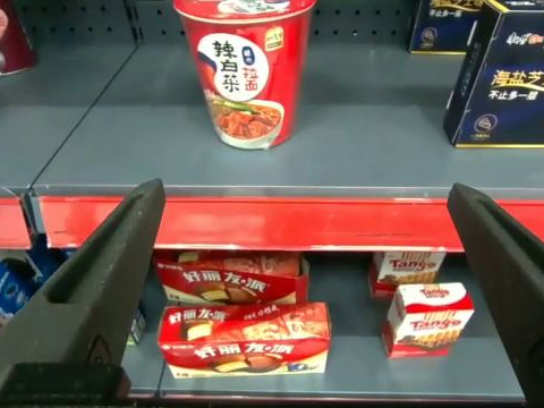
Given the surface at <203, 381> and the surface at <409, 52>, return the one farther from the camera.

surface at <203, 381>

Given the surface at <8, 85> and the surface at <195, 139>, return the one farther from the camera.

surface at <8, 85>

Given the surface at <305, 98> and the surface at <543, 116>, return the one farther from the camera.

surface at <305, 98>

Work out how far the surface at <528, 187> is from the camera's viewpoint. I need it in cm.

27.9

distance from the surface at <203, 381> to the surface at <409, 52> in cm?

57.8

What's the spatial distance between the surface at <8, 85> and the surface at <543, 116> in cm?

53.0

